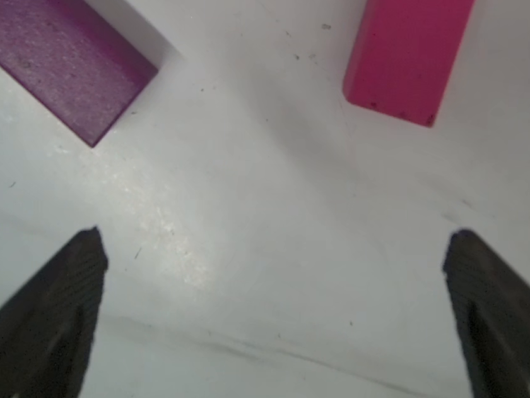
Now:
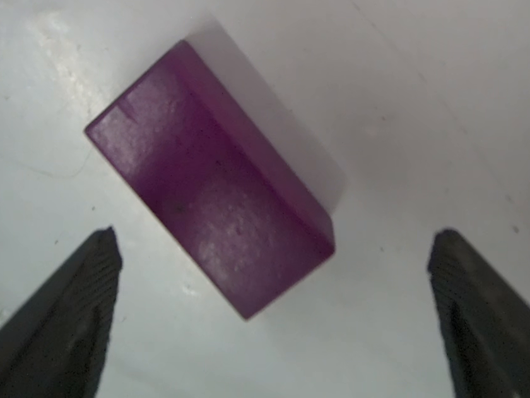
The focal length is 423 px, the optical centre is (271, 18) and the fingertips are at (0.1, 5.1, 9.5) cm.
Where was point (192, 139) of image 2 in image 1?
[28, 10]
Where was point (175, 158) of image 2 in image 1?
[17, 26]
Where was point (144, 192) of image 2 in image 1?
out of view
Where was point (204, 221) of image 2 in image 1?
[46, 72]
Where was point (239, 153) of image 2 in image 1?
[65, 15]
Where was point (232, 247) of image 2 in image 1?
[70, 88]
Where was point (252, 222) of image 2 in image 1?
[82, 66]
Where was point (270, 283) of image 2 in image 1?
[103, 113]
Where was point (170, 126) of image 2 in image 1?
[10, 2]
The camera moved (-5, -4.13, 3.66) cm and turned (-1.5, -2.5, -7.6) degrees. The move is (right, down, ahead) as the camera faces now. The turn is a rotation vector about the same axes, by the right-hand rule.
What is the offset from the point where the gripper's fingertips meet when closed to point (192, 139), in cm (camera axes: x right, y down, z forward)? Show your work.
In image 1: (28, 10)
Lens distortion: small
With the camera's turn undone = (28, 10) rotated by (1.5, 2.5, 7.6) degrees = (55, -31)
Disparity in y = -31 - 139 = -170 px
Pixels from centre = -31 - 18 = -49 px
Depth = (focal length · move down - pixels from centre · move ahead) / disparity = (423 · (-4.13) - (-49) · 3.66) / (-170) = (-1746.99 - (-179.34)) / (-170) = -1567.65 / (-170) = 9.2 cm
Right of the camera = (x - centre x) · depth / focal length = (192 - 271) · 9.2 / 423 = -1.7 cm
Down from the camera = (y - centre y) · depth / focal length = (139 - 18) · 9.2 / 423 = 2.6 cm
From the fingertips = (right, down, depth) - fingertips = (-1.7, 2.6, 9.2) - (0.1, 5.1, 9.5) = (-1.8, -2.5, -0.3) cm
Would the fingertips close on that exact spot? no
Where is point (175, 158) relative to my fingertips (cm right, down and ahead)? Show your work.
In image 1: (17, 26)
Lens distortion: small
With the camera's turn undone = (17, 26) rotated by (1.5, 2.5, 7.6) degrees = (43, -17)
Disparity in y = -17 - 158 = -175 px
Pixels from centre = -17 - 18 = -35 px
Depth = (focal length · move down - pixels from centre · move ahead) / disparity = (423 · (-4.13) - (-35) · 3.66) / (-175) = (-1746.99 - (-128.1)) / (-175) = -1618.89 / (-175) = 9.3 cm
Right of the camera ≈ -2.1 cm
Down from the camera ≈ 2.8 cm
From the fingertips = (right, down, depth) - fingertips = (-2.1, 2.8, 9.3) - (0.1, 5.1, 9.5) = (-2.2, -2.3, -0.2) cm
Would the fingertips close on that exact spot? no
